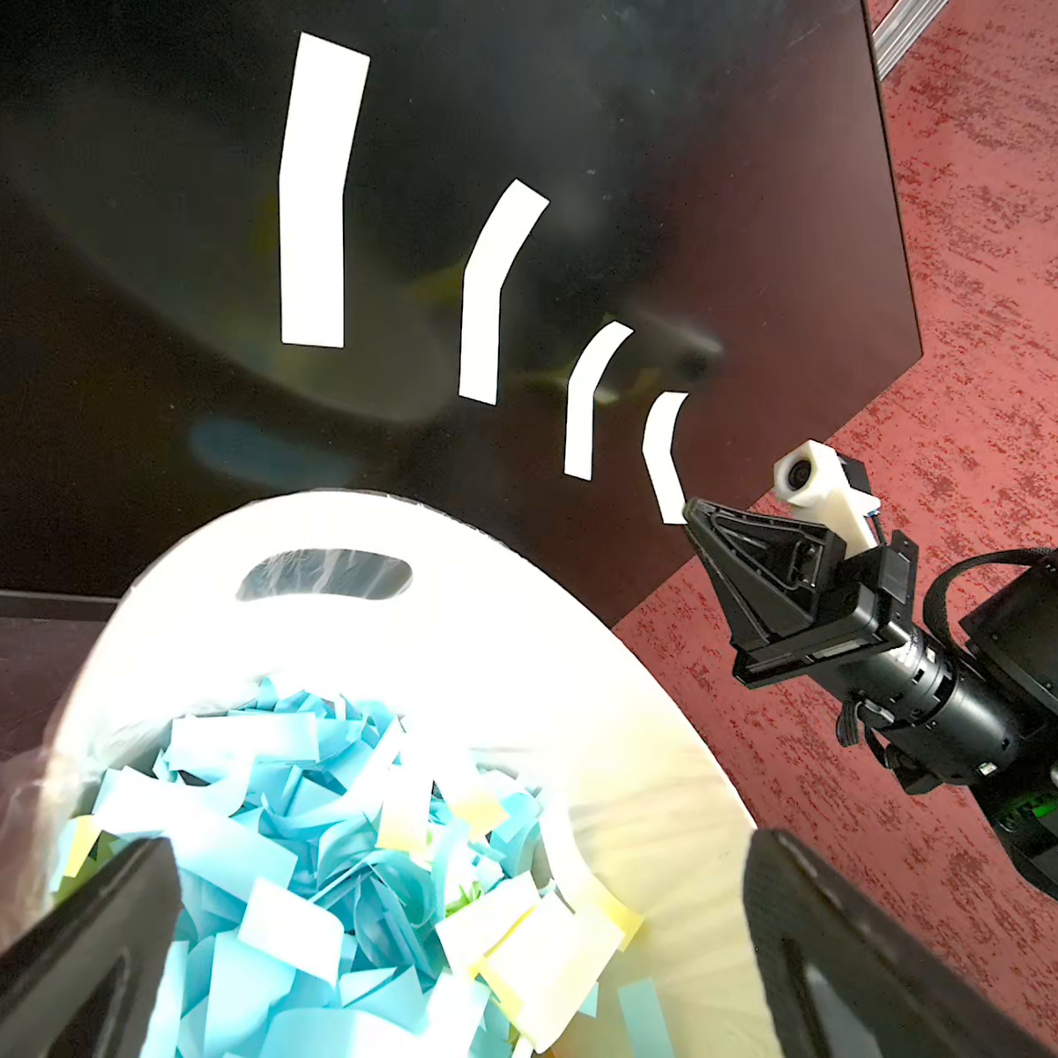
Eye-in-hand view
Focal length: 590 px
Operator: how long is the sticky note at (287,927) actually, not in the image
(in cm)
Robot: 3.2 centimetres
